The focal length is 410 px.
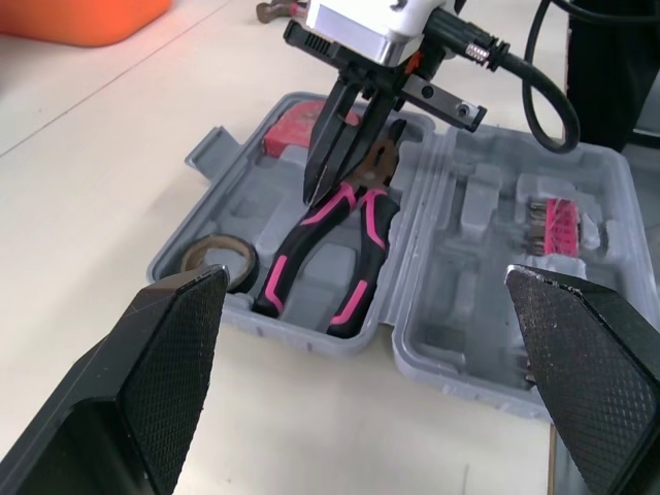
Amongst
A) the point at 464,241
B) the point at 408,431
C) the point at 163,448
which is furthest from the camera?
the point at 464,241

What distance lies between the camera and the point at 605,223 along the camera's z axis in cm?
24.2

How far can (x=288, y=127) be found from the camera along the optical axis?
0.956 ft

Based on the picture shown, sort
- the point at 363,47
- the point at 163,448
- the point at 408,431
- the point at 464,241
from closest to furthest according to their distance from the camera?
the point at 163,448, the point at 363,47, the point at 408,431, the point at 464,241

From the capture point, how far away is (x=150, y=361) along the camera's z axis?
2.45 inches

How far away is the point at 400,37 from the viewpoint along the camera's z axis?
144mm

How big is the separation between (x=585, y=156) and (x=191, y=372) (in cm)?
29.5

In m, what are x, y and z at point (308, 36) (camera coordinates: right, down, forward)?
(-0.010, -0.102, 0.196)

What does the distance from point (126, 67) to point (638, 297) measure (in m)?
0.447

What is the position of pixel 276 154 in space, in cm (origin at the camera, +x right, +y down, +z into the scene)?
(-3.7, -6.5, 28.7)

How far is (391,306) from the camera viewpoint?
197 millimetres

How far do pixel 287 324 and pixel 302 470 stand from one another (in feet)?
0.200

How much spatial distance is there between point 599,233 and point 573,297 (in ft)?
0.653

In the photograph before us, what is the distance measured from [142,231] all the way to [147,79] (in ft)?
0.657

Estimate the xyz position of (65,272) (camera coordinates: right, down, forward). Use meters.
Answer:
(-0.149, 0.015, 0.227)

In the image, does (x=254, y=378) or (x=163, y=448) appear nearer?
(x=163, y=448)

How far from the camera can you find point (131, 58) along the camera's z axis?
40.0cm

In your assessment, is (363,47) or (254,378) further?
(254,378)

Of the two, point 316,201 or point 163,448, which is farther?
point 316,201

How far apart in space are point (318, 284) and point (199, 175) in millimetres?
126

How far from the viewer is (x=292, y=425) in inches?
6.88

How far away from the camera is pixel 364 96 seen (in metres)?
0.219

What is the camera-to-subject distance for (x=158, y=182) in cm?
27.6
